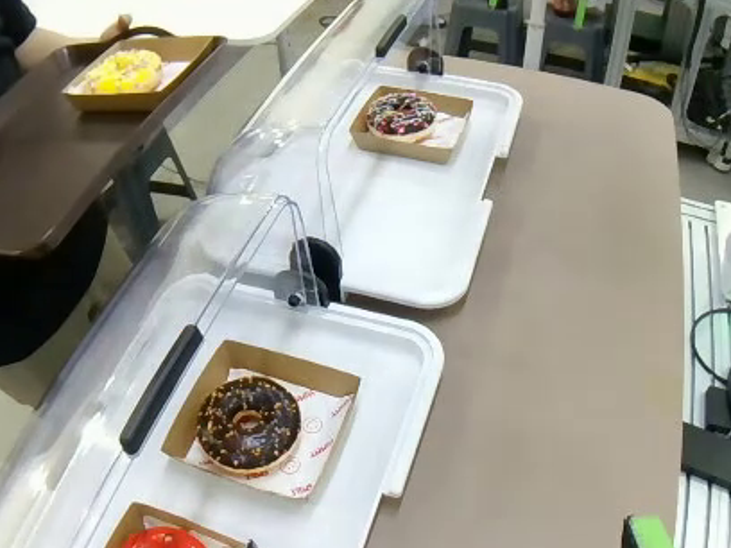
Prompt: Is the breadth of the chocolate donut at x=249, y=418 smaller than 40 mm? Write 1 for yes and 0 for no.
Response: 0

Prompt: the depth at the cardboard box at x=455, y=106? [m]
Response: 0.869 m

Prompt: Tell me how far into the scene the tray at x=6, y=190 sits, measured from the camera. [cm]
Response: 51.4 cm

